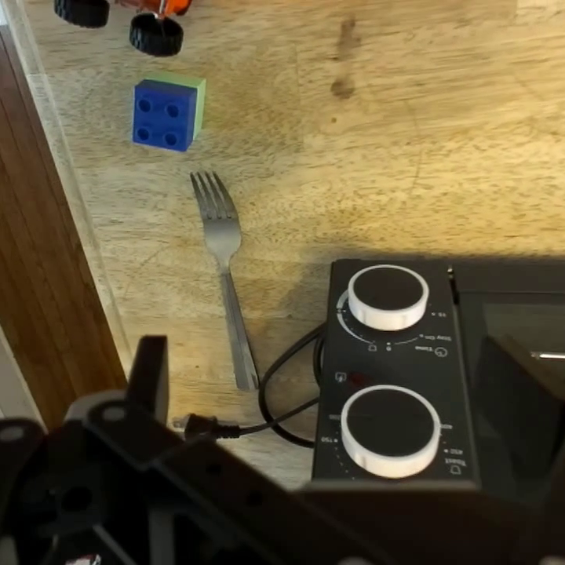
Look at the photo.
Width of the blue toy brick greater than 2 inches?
No
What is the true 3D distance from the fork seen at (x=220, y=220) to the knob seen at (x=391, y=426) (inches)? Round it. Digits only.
8
